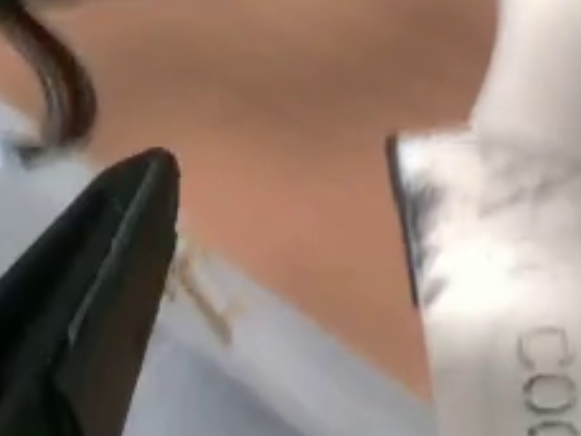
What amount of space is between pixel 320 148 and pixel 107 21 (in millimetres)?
317

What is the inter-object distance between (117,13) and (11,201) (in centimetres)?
39.7

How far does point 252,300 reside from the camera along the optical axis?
57.3 centimetres

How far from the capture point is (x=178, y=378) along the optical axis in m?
1.563

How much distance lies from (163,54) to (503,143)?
2.210 feet

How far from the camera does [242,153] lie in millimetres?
655

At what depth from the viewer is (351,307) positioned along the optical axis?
1.736 feet

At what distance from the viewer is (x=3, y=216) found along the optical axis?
114.8 centimetres

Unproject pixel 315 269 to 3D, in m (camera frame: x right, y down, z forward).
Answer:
(0.018, 0.035, 0.559)

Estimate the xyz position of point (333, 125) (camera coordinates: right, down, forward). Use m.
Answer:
(0.035, -0.072, 0.649)

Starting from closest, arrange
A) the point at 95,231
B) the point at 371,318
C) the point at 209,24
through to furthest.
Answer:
the point at 95,231 < the point at 371,318 < the point at 209,24

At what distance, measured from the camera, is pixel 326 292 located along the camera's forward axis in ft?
1.785

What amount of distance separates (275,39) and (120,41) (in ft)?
0.518

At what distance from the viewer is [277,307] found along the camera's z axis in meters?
0.555

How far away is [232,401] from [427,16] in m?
0.956

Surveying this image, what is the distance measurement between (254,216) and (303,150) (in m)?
0.068

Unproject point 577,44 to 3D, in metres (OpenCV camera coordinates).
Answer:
(0.047, -0.028, 0.129)

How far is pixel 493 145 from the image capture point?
13.1 centimetres

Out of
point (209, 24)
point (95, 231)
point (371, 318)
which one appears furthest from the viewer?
point (209, 24)

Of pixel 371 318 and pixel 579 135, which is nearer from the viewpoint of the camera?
pixel 579 135

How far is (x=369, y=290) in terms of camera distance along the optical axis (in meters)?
0.534

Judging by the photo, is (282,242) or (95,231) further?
(282,242)
